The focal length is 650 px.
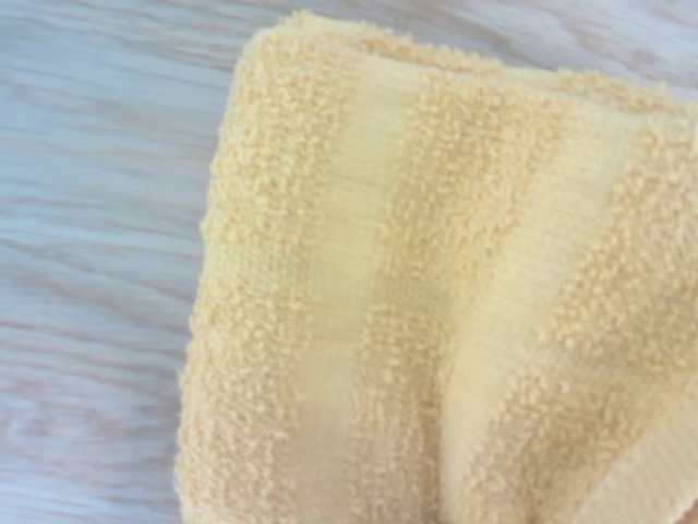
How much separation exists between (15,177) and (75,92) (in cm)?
2.5

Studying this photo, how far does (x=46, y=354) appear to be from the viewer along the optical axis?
5.98 inches

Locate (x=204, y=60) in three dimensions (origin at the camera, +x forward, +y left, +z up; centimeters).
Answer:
(16.6, 3.9, 5.2)

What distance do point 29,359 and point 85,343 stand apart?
0.041 ft

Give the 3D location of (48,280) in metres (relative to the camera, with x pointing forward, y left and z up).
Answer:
(0.154, 0.072, -0.003)

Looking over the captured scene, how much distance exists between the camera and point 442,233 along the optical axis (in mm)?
139

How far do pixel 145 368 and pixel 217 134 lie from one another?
0.060 meters

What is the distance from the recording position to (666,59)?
0.186 m

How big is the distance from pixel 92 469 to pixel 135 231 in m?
0.056

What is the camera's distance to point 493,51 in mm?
178

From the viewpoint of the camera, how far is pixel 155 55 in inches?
6.48

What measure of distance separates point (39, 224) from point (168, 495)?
0.070 m

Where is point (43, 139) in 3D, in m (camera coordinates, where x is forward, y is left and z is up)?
(0.158, 0.075, 0.030)

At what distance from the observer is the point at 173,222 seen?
6.30 inches

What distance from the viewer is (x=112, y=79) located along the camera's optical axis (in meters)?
0.162

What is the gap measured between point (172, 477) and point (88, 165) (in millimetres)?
77

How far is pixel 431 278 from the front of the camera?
13.9cm

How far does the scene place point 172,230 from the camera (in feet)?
0.524
